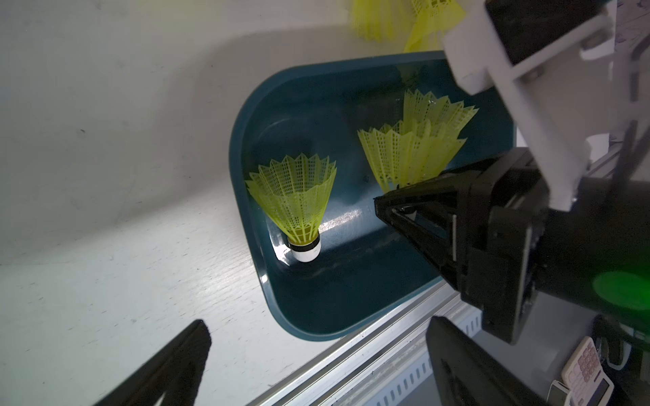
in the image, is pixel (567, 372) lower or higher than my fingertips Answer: Lower
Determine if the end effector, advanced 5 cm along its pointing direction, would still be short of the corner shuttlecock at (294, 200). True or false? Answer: True
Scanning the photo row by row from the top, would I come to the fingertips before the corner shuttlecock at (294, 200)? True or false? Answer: False
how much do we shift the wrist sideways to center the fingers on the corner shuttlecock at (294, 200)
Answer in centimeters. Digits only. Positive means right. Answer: -1.8
